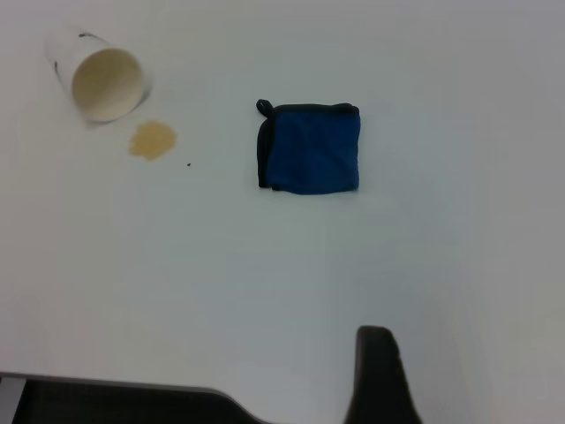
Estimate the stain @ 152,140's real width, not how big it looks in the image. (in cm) 4.9 centimeters.
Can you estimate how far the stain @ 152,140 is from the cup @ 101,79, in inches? 3.6 inches.
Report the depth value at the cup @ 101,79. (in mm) 614 millimeters.
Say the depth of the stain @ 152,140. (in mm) 609 millimeters.
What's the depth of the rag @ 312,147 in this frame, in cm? 57.8 centimeters.
